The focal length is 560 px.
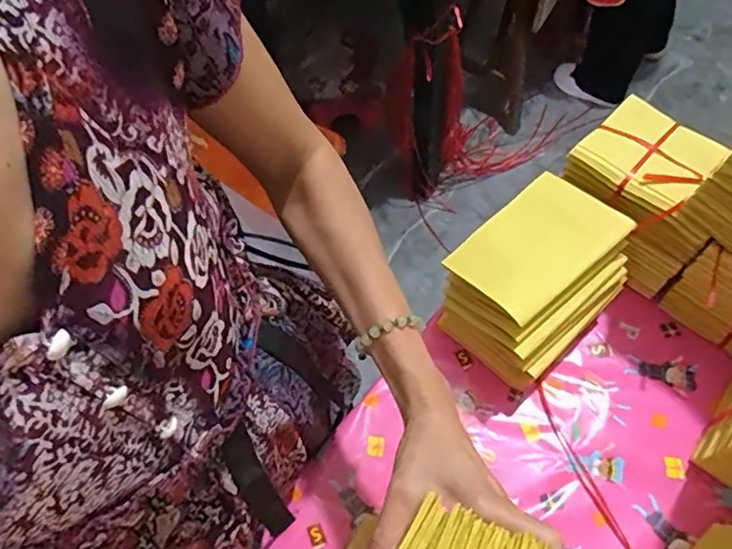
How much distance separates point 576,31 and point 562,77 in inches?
5.31

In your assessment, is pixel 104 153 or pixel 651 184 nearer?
pixel 104 153

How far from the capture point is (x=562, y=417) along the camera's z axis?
604mm

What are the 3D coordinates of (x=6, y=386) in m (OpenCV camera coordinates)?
(-0.144, 0.045, 0.222)

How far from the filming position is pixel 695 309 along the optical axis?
2.006ft

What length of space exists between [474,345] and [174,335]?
41.0cm

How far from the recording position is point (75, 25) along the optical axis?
0.687ft

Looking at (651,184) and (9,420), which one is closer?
(9,420)

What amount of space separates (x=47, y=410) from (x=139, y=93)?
5.54 inches

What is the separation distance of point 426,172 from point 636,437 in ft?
3.609

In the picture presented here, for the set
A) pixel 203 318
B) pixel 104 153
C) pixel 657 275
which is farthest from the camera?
pixel 657 275

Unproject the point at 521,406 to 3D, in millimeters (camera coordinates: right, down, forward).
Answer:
(173, 147, 617)

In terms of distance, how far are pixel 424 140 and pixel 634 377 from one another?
3.393 feet

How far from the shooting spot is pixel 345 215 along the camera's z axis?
0.418 m

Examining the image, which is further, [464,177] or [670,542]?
[464,177]

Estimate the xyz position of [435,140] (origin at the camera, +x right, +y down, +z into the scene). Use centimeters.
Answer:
(18.6, -36.0, 149.1)

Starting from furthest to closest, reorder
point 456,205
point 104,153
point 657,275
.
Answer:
point 456,205, point 657,275, point 104,153

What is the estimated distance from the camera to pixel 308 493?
0.581 meters

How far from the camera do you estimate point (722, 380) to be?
2.024ft

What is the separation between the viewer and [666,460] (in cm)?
58.3

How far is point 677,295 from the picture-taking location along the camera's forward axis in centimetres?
62.1

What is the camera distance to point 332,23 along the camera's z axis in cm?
166.3

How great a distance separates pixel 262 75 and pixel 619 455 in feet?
1.692
